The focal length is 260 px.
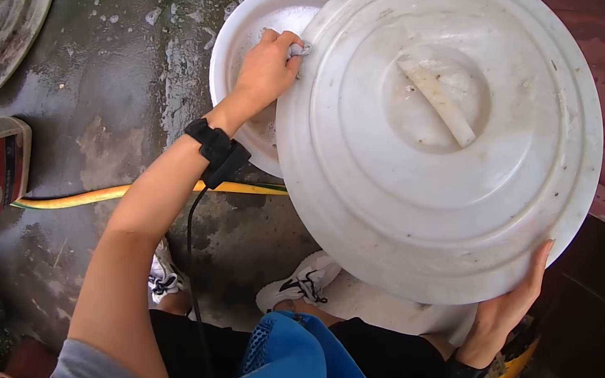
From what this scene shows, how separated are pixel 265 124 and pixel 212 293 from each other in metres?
0.442

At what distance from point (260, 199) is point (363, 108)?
31.7cm

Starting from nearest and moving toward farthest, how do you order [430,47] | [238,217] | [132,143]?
[430,47] < [132,143] < [238,217]

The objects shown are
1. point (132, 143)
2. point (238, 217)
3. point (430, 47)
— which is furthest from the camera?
point (238, 217)

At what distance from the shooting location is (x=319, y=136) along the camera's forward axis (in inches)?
14.14

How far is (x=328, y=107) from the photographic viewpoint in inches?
13.77

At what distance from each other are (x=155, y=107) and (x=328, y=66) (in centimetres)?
32.2

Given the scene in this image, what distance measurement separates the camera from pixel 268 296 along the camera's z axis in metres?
0.590

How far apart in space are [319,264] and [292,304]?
11.8 cm

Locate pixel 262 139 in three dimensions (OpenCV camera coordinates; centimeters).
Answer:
(-7.0, -8.7, 44.3)

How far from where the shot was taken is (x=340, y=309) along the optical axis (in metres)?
0.768

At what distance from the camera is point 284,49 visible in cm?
30.8

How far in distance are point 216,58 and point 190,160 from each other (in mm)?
171

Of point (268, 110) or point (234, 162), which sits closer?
point (234, 162)

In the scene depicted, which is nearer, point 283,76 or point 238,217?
point 283,76

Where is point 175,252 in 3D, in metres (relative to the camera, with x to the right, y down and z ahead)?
(-0.280, 0.146, 0.509)

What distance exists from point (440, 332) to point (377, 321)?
87.4cm

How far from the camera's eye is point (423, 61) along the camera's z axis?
27.9 cm

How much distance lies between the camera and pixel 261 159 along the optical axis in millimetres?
391

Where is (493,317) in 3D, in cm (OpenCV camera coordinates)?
(22.0, 14.8, 20.2)

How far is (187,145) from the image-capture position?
252 millimetres

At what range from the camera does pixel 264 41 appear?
307 millimetres
